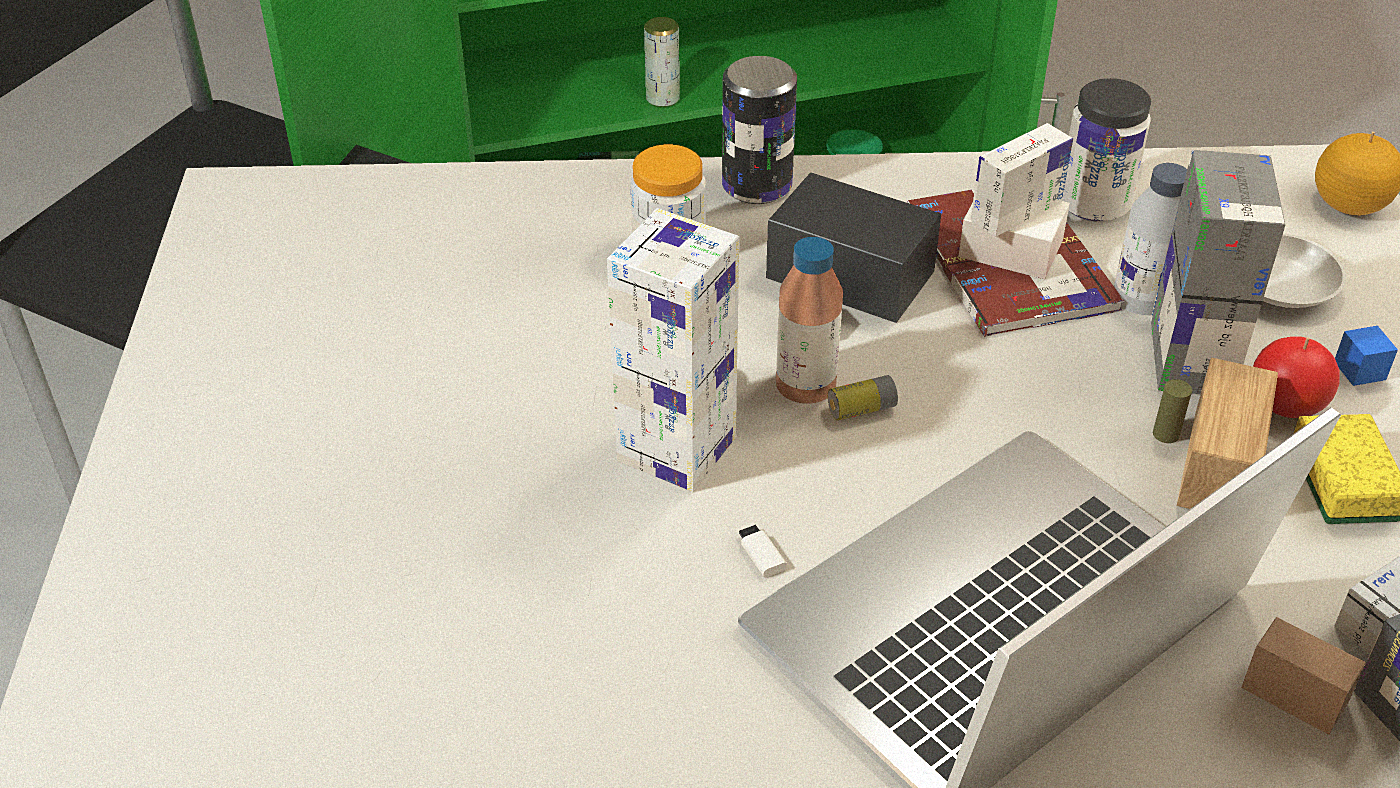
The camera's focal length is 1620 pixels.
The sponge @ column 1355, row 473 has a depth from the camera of 1.20 m.
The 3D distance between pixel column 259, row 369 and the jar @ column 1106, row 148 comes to 0.75 m.
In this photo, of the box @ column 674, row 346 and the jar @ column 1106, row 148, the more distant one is the jar.
